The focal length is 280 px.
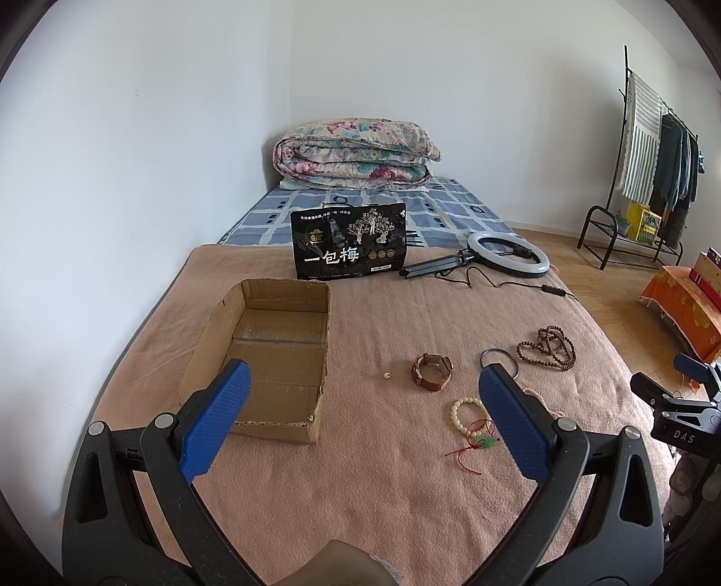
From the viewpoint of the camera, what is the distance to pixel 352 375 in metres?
0.380

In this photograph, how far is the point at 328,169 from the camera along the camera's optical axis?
114.3 cm

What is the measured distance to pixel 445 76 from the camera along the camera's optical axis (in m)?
1.272

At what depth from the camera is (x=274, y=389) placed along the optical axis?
0.343 meters

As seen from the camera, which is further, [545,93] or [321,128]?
[545,93]

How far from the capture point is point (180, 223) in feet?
1.842

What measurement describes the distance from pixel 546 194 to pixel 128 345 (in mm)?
2339

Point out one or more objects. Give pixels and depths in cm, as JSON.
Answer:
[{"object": "cardboard box", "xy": [216, 325], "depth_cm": 37.8}]

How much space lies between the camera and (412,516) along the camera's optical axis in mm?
215

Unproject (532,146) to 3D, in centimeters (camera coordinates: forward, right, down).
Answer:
(146.6, 116.7, -93.9)

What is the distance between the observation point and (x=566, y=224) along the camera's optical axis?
1758mm

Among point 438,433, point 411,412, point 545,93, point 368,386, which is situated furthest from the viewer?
point 545,93

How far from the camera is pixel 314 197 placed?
1102mm

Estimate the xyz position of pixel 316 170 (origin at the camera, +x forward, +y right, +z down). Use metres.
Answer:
(1.134, -0.200, -0.496)

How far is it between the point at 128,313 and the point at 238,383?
49.1 cm

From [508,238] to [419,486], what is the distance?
2.542 feet

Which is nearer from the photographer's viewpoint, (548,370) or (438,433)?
(438,433)

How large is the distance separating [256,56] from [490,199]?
1.644 m
